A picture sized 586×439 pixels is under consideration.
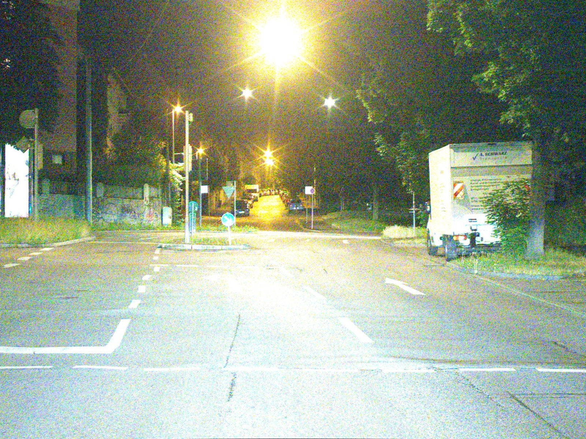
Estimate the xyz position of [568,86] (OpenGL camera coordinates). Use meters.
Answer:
(5.91, 2.85, -26.98)

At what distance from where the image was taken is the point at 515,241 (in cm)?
2921

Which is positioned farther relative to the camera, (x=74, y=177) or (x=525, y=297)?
(x=74, y=177)

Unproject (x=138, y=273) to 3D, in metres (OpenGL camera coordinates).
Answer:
(-3.19, -1.10, -25.94)

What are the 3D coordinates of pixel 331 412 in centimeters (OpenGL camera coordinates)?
(28, -141, -925)

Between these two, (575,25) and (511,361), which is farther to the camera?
(575,25)

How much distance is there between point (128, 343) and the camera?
44.3 feet

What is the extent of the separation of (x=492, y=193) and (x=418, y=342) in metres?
17.9

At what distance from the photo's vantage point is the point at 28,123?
4966cm

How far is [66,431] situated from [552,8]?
1962 centimetres

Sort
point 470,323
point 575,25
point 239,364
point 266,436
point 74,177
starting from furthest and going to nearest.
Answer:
point 74,177 > point 575,25 > point 470,323 > point 239,364 > point 266,436

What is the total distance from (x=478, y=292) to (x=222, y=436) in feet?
48.1

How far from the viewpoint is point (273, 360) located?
12.3 meters

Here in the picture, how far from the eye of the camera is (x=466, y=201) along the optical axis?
104 ft

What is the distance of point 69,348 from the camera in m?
12.9

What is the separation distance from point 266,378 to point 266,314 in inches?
243

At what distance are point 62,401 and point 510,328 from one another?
774 centimetres

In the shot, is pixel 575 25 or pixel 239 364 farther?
pixel 575 25

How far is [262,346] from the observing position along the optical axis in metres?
13.4

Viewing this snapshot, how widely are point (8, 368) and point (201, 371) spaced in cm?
179

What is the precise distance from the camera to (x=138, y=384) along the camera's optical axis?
10.6 m

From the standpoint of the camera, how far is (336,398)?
995 centimetres

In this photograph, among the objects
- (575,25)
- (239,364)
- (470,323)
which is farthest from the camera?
(575,25)
